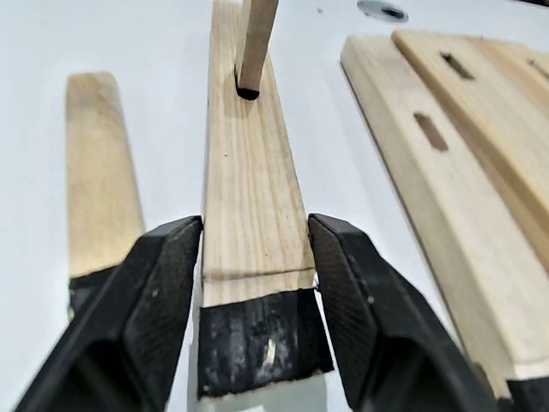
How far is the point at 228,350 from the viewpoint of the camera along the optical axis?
0.079m

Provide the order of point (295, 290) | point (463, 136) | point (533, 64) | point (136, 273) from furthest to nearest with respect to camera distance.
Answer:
1. point (533, 64)
2. point (463, 136)
3. point (295, 290)
4. point (136, 273)

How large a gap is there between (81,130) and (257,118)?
9.4 centimetres

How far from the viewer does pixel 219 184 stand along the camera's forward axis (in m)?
0.107

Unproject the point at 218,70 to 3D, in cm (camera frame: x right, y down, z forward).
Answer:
(-2.8, -8.0, 14.5)

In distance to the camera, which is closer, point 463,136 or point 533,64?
point 463,136

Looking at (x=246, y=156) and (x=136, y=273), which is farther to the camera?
(x=246, y=156)

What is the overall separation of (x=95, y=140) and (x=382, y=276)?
0.149 meters

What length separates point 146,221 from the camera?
0.428ft

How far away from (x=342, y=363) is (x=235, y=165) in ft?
0.273

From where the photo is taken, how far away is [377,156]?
0.181m

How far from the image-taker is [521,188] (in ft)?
0.453

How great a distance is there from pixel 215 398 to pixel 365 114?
203mm

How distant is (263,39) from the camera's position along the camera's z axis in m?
0.118

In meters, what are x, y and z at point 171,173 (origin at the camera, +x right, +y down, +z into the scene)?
(-0.054, -0.022, 0.145)

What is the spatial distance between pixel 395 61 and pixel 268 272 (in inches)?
8.44

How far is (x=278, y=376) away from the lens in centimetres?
7.7

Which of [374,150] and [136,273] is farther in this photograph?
[374,150]

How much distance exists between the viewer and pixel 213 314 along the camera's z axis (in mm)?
83

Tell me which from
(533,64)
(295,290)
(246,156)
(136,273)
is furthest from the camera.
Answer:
(533,64)

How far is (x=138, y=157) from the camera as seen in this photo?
14.6cm

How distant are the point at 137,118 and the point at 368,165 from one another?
5.93 inches

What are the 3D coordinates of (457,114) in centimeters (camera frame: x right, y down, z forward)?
(12.7, -6.7, 17.6)
